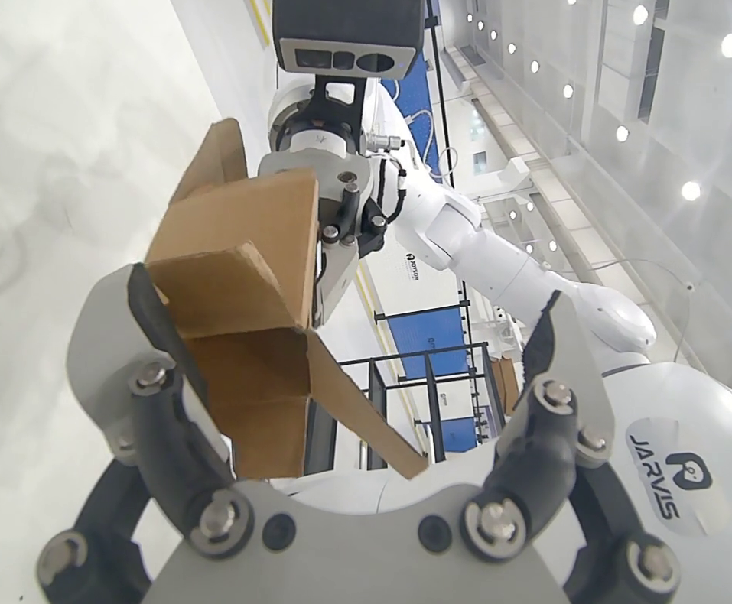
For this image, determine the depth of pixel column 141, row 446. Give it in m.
It's about 0.07 m away.
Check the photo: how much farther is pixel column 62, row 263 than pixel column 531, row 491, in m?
Pixel column 62, row 263 sits 0.21 m further back.
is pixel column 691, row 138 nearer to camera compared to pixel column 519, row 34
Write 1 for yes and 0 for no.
1
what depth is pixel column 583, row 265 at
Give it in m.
I'd say 5.11 m.
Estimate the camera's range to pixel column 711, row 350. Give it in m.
Somewhere near 3.96 m.
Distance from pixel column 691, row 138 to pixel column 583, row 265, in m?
Around 1.98 m.
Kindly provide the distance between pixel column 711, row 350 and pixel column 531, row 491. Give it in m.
Estimated: 5.48 m.
